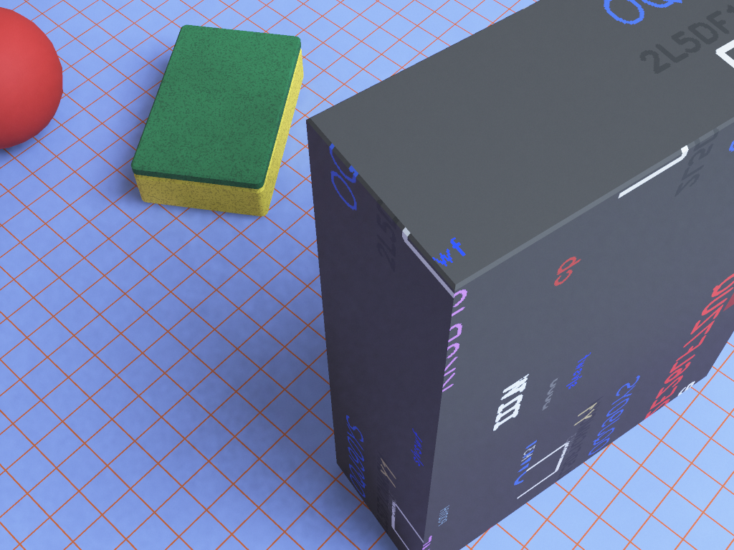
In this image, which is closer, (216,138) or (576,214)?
(576,214)

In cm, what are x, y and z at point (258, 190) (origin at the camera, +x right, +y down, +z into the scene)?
(-5.2, -4.0, 47.0)

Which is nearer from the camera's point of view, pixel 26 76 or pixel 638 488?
pixel 638 488

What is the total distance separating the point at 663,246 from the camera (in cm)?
27.2

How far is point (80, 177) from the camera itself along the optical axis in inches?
19.78

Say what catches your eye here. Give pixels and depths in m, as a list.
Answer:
- sponge [220, 121]: 0.484 m

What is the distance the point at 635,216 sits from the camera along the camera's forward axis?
242 mm

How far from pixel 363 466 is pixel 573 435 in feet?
0.261

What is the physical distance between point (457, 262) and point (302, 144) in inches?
12.26

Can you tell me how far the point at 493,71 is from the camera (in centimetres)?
24.4

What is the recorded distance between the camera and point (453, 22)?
56.1 centimetres

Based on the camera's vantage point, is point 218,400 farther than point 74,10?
No

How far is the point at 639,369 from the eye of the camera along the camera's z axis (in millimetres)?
356

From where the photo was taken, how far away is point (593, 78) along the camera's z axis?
24.2 cm

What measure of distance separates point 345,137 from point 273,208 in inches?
10.30

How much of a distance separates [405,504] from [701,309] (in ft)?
0.407

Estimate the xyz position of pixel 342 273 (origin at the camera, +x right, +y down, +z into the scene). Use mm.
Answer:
(-7, 0, 274)

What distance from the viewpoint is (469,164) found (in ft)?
0.748
